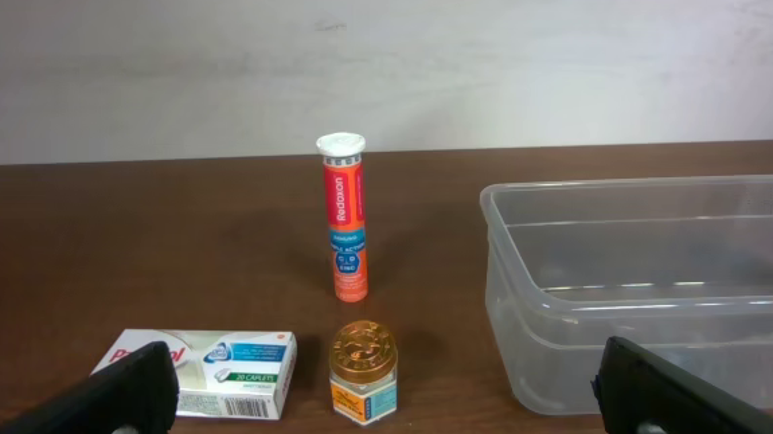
Question: Say the move that gets the fingers lined up with the white Panadol box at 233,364. A rough figure will do. Answer in a sentence.
Answer: To line the gripper up with the white Panadol box, it should move 0.10 m left and 0.13 m down.

Question: From the TCP, which is closer: the gold embossed lid or the container at 668,262? Answer in a sentence.
Answer: Between the gold embossed lid and the container at 668,262, my fingertips are closest to the gold embossed lid.

Question: Say the depth of the white Panadol box. A rough figure will do. Answer in a sentence.
Answer: The distance from the camera to the white Panadol box is 0.27 m.

